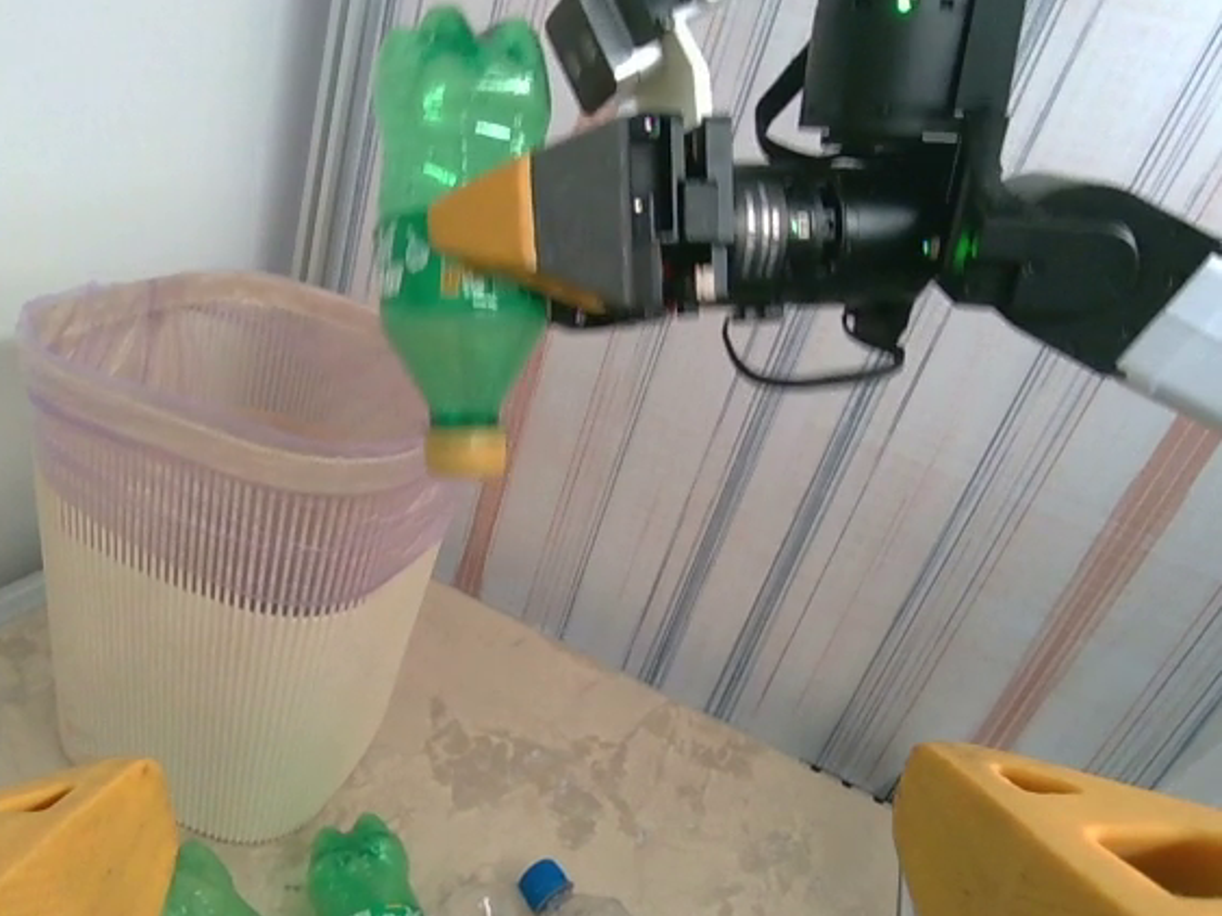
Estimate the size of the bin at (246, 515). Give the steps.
Actual size ≈ 38.8 cm
Edge pixels: (219, 275), (277, 834)
Apparent size = √((277 - 219)² + (834 - 275)²) = 562 px
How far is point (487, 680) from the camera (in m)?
0.76
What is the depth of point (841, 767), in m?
0.83
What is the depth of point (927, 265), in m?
0.33
